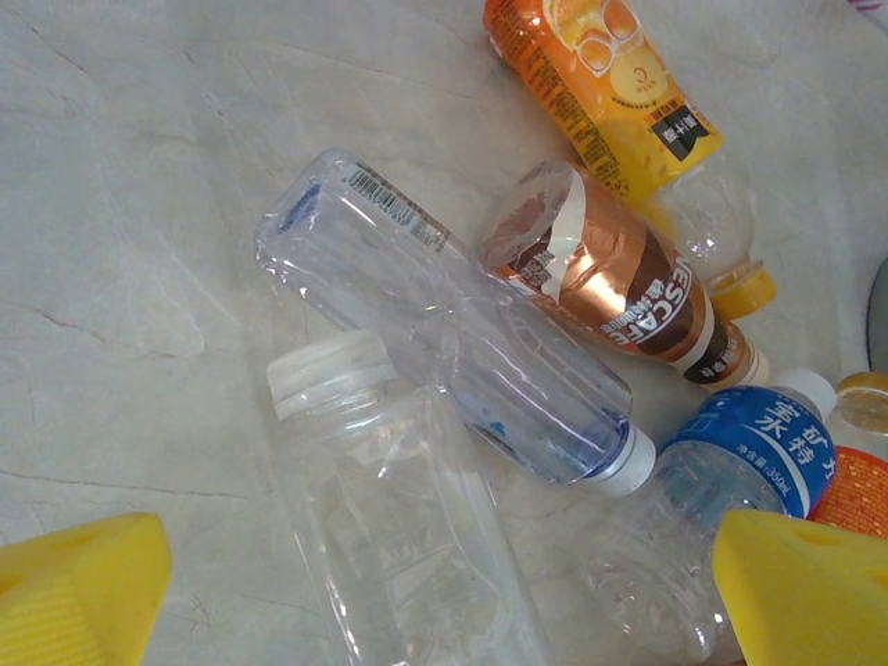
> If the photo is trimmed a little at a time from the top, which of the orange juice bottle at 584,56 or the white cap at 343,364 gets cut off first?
the orange juice bottle
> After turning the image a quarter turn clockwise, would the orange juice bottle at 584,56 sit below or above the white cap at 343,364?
below
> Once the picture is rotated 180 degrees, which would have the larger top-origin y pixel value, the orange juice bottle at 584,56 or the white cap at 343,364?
the orange juice bottle
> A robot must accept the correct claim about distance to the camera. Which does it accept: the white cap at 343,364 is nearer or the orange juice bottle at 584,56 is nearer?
the white cap is nearer
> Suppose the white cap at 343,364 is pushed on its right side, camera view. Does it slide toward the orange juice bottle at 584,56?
no
